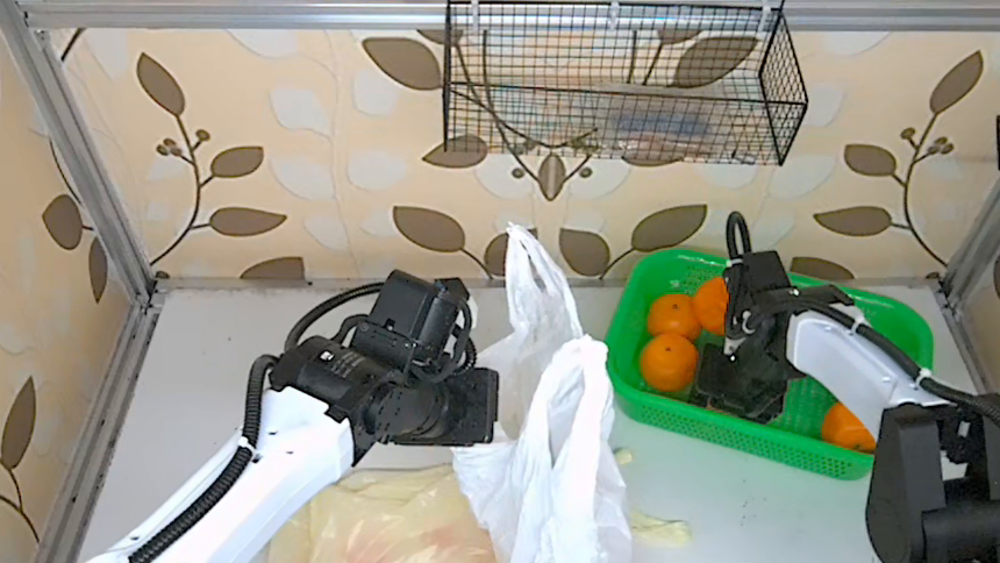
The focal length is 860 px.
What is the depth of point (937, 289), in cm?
124.7
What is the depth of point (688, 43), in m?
0.964
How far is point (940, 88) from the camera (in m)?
1.020
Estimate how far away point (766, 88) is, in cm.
96.4
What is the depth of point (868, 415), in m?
0.685
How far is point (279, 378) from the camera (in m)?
0.566
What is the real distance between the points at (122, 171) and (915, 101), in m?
1.007
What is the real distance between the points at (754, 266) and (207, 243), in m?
0.753
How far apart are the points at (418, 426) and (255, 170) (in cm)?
59.2
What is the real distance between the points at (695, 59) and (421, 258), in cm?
46.5
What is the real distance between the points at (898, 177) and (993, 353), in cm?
29.4
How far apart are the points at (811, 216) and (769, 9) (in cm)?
34.3
